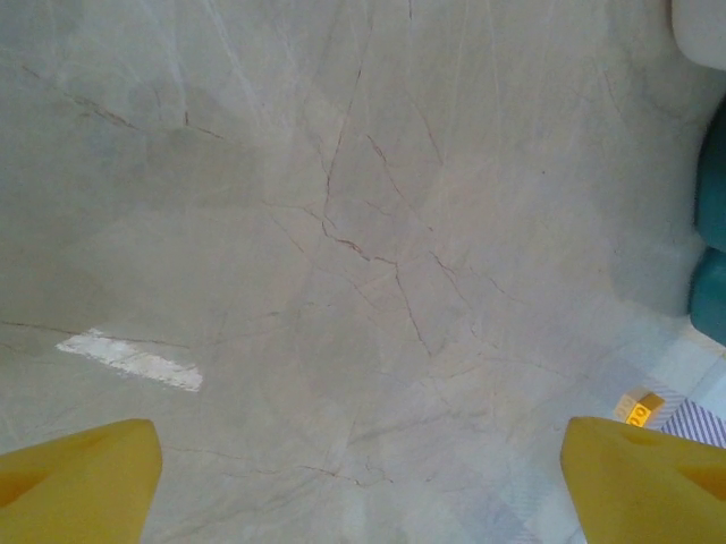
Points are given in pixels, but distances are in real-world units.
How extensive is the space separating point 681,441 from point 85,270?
120mm

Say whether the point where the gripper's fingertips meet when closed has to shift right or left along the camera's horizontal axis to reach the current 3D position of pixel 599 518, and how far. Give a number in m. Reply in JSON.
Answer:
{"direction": "right", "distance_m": 0.044}

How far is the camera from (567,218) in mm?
206

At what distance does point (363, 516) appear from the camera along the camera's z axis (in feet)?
0.757

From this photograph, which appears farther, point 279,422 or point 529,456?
point 529,456

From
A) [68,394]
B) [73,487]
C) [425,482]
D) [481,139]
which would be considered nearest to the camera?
[73,487]

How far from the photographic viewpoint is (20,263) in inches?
3.47

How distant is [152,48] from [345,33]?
4.4 cm

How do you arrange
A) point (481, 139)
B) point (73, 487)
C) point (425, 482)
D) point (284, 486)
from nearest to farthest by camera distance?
point (73, 487) → point (481, 139) → point (284, 486) → point (425, 482)

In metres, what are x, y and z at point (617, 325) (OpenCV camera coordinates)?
(0.190, 0.038, 0.322)

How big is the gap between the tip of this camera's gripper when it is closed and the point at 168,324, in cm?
5.8

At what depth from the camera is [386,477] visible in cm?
22.5

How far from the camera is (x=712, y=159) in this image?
0.254 m

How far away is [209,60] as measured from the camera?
90 mm

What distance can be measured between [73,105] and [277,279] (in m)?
0.063

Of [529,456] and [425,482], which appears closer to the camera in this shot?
[425,482]

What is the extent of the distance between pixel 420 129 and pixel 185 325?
0.282ft

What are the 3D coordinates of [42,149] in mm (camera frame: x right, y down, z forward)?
(-58, -23, 81)

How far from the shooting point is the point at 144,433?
0.285 feet

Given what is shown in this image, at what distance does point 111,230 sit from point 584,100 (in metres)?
0.169

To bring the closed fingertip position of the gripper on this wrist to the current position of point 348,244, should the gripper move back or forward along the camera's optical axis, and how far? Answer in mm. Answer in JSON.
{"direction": "forward", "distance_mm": 43}

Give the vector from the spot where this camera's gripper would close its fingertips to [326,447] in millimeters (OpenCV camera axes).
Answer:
(-13, 36, 88)

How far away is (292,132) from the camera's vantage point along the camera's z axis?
108 millimetres

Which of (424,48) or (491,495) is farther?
(491,495)

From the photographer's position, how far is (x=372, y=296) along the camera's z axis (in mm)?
154

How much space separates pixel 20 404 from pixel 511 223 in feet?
0.554

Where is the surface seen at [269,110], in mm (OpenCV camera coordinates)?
(-20, -38, 103)
